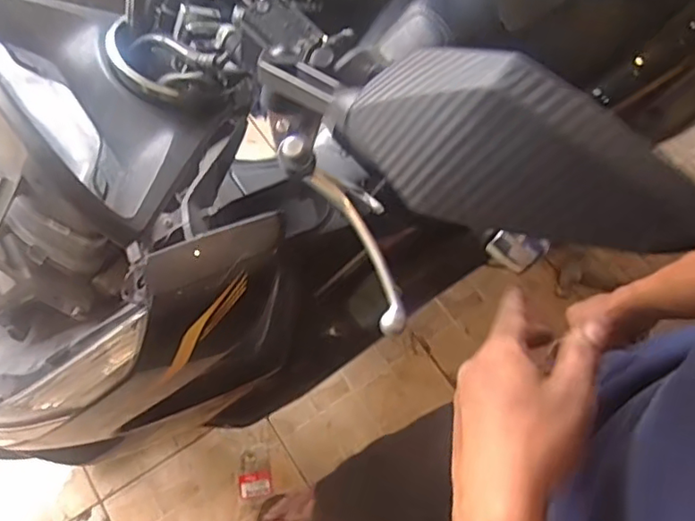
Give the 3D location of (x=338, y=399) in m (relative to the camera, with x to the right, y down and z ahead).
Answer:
(-0.024, 0.328, 1.436)

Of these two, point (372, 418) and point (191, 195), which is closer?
point (191, 195)

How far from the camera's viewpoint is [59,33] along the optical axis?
0.61 metres

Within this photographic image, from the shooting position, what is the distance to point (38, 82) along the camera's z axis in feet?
1.98

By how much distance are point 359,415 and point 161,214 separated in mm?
1013

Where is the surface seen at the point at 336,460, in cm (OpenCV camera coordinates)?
(-2.7, 45.6, 138.5)

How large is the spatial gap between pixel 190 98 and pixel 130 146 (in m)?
0.07

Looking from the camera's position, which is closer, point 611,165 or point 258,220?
point 611,165

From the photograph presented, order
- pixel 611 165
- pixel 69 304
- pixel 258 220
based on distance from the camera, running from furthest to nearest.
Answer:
pixel 69 304
pixel 258 220
pixel 611 165

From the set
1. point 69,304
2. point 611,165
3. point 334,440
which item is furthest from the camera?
point 334,440

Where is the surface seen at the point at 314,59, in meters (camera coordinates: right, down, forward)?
(-0.023, -0.134, 0.401)

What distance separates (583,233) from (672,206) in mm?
30

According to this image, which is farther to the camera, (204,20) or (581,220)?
(204,20)

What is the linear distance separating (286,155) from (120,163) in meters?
0.22

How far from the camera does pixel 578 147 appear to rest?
22.6cm

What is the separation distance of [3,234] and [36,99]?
16.2 centimetres

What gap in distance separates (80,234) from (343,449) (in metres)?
1.02

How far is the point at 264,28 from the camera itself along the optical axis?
415mm

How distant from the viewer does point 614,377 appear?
0.46m

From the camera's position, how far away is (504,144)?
23.9 centimetres

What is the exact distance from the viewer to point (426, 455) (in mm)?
979

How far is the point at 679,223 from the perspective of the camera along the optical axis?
0.22 meters

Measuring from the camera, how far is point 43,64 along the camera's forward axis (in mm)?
608
